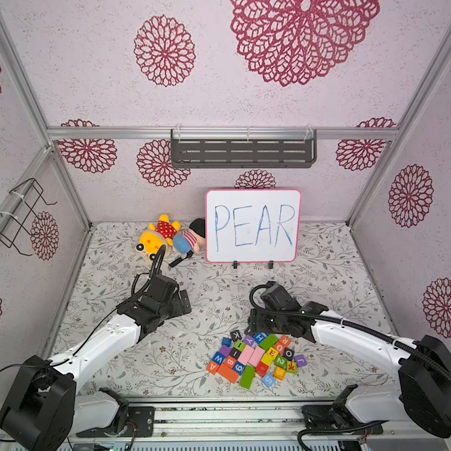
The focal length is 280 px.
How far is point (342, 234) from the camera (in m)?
1.202
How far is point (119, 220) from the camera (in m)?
1.261
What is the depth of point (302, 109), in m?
0.908
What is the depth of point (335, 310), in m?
0.969
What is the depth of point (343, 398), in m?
0.654
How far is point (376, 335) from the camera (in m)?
0.505
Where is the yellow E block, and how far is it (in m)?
(268, 358), 0.847 m
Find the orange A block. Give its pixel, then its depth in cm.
(212, 367), 83.5 cm
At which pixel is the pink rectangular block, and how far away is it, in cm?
(250, 356), 85.8 cm
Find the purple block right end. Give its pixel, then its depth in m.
(301, 360), 0.851 m
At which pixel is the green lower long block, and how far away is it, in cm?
(247, 376), 83.3 cm
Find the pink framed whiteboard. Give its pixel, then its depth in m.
(242, 225), 1.034 m
